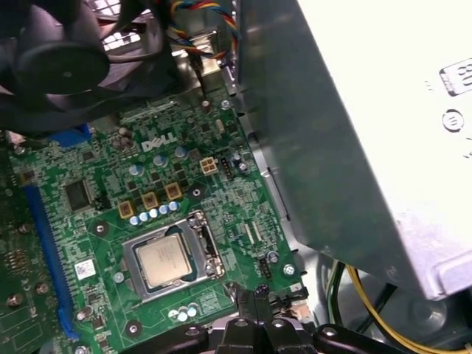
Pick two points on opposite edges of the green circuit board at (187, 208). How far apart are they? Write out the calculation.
Physical size: about 15.9 cm
Edges: (59, 255), (263, 181)
Apparent size = sqrt((263 - 59)^2 + (255 - 181)^2) = 217 px
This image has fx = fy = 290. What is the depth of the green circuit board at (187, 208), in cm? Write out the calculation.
Distance = focal length * physical size / apparent size = 290 * 15.9 / 217 = 21.2 cm
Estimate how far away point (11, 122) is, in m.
0.146
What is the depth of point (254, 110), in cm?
20.2
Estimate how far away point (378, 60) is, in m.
0.081
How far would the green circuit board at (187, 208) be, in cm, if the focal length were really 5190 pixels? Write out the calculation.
Distance = focal length * physical size / apparent size = 5190 * 15.9 / 217 = 380.3 cm
